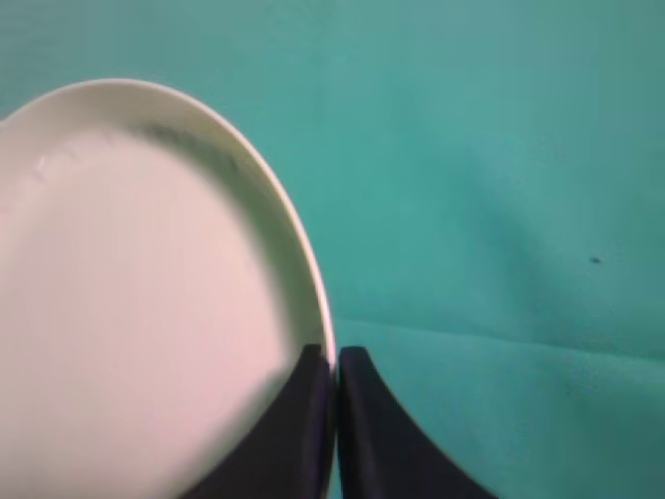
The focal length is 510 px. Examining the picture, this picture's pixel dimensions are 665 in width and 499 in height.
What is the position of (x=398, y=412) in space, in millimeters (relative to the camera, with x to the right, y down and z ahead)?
(11, 31, 87)

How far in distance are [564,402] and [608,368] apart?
2.8 cm

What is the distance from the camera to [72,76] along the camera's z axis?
0.240 m

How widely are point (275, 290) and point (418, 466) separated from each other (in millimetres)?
67

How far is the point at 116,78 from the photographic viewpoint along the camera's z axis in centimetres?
24.2

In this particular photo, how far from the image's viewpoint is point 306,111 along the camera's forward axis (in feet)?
0.815

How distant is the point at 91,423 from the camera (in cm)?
13.1

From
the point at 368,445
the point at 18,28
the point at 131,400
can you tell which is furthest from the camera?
the point at 18,28

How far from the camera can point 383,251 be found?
0.827ft

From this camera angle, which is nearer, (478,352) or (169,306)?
(169,306)

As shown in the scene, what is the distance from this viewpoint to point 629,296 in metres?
0.261

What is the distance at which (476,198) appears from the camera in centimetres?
25.5

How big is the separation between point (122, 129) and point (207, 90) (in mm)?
107

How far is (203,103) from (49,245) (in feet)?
0.399

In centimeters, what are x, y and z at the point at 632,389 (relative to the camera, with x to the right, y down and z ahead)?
(15.2, 8.1, 26.2)

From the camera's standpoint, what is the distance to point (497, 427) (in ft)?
0.845

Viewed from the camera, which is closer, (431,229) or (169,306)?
(169,306)

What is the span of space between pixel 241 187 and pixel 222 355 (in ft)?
0.143

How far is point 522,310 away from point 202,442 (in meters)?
0.184

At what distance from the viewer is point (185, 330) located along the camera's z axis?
13.0 cm

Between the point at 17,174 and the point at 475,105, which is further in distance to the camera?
the point at 475,105

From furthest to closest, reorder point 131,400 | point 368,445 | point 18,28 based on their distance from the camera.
point 18,28 > point 131,400 > point 368,445

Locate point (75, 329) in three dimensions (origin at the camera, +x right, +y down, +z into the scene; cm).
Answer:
(-6.9, 2.6, 13.7)
